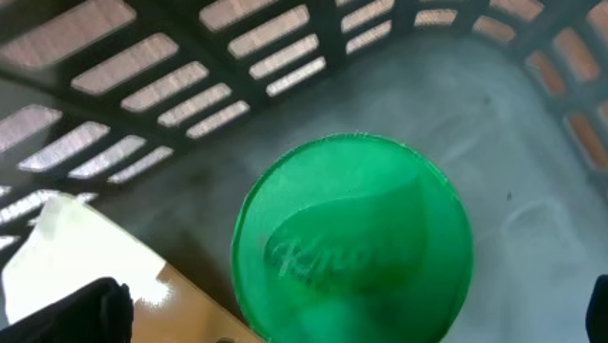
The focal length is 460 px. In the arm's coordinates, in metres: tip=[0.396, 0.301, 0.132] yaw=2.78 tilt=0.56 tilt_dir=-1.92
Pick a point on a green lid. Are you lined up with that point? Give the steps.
Green lid: pixel (353, 261)
Going straight down, the gripper lands at: (355, 276)
Gap right in the image: about 0.000 m
Gap up in the image: about 0.004 m
Image right, in the arm's axes = (cos(yaw), sin(yaw)) = (cos(2.78), sin(2.78)) = (-0.935, 0.354)
Image up, in the arm's axes = (-sin(yaw), cos(yaw)) = (-0.354, -0.935)
Move = gap right * image right + gap up * image up = 0.000 * (-0.935, 0.354) + 0.004 * (-0.354, -0.935) = (-0.001, -0.004) m
New position = tip + move = (0.396, 0.301) + (-0.001, -0.004) = (0.395, 0.297) m
Length of the move = sqrt((-0.001)^2 + (-0.004)^2) = 0.004 m
Lined up (within 0.02 m)? 0.004 < 0.02, so yes
